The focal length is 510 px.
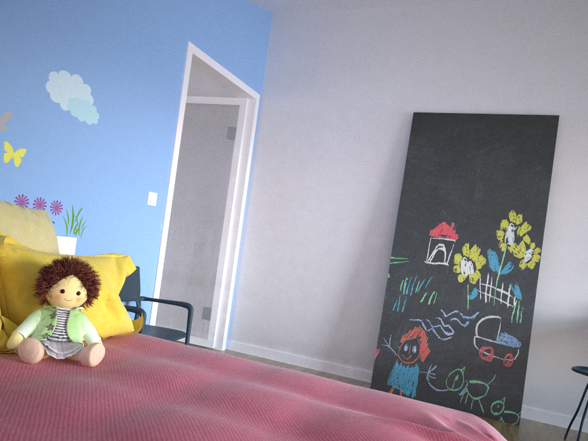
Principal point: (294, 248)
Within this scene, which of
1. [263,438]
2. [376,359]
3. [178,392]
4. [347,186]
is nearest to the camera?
[263,438]

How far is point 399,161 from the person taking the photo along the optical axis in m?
3.77

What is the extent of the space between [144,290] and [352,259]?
155 cm

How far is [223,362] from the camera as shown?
179 cm

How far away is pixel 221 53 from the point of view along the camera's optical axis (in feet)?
11.9

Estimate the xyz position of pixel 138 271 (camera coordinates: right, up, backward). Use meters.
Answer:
(-0.92, -0.14, -3.01)

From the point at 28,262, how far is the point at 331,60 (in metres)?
3.05

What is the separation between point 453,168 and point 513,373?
4.65ft

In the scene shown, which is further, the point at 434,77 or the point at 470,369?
the point at 434,77

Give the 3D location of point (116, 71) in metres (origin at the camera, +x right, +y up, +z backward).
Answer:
(-0.95, 0.95, -2.74)

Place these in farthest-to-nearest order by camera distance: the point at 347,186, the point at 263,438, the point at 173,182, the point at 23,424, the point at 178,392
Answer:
1. the point at 347,186
2. the point at 173,182
3. the point at 178,392
4. the point at 263,438
5. the point at 23,424

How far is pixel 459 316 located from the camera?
3390mm

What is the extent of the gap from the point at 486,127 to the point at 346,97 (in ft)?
3.54

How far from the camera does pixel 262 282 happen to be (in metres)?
4.15

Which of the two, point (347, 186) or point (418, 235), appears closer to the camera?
point (418, 235)

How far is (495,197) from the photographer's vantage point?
135 inches

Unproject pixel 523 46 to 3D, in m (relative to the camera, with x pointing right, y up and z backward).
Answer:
(1.58, 1.39, -3.49)

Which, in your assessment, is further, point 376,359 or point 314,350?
point 314,350

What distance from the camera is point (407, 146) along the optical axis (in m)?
3.76

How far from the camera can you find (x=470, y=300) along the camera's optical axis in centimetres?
338

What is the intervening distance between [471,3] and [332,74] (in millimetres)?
1110

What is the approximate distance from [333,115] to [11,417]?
11.0 feet

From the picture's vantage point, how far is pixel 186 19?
3.22 meters
